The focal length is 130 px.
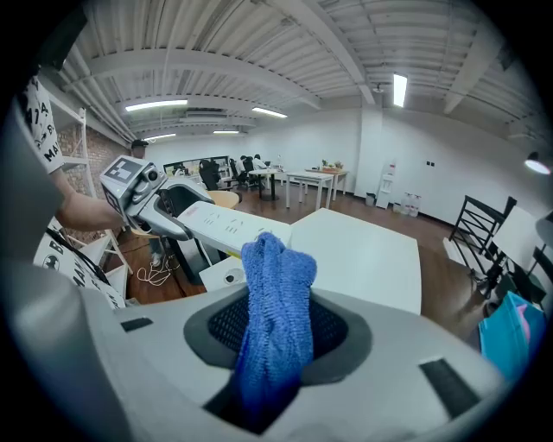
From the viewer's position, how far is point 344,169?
357.5 centimetres

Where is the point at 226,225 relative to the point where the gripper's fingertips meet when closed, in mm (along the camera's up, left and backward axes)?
(44, 55, -45)

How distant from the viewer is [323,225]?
652mm

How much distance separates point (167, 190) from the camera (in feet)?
0.603

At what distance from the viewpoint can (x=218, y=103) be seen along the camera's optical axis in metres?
2.789

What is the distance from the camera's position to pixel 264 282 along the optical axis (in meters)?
0.070

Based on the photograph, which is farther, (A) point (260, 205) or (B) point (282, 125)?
(B) point (282, 125)

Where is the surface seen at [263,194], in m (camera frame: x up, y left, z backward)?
(0.740, 0.465, -3.946)

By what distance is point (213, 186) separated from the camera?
6.687ft

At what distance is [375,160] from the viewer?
109.68 inches

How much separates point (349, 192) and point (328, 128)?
2109 mm

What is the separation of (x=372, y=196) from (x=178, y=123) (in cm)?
678.7

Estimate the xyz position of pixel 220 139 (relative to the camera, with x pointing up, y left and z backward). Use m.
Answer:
(3.598, 2.602, -5.073)

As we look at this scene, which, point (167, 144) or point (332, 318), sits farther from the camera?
point (167, 144)

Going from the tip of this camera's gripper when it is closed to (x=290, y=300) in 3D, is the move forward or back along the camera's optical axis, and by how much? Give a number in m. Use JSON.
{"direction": "back", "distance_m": 0.043}

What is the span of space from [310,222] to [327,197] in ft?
7.746

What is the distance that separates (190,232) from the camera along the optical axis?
0.537ft

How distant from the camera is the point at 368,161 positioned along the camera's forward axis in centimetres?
292.0

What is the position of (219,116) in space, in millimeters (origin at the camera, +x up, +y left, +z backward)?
(3720, 2142, -3736)

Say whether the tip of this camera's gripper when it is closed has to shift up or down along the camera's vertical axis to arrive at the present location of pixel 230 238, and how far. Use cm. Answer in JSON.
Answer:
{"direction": "up", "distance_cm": 3.0}

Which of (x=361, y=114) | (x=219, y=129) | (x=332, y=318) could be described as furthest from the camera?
(x=219, y=129)

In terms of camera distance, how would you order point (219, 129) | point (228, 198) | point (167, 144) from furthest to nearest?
point (219, 129)
point (167, 144)
point (228, 198)

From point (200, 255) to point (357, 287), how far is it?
1.771 m

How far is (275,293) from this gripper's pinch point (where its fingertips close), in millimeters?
44

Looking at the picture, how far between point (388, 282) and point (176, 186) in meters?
0.604

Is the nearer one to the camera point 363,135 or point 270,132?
point 363,135

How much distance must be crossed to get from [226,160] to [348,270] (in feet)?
20.657
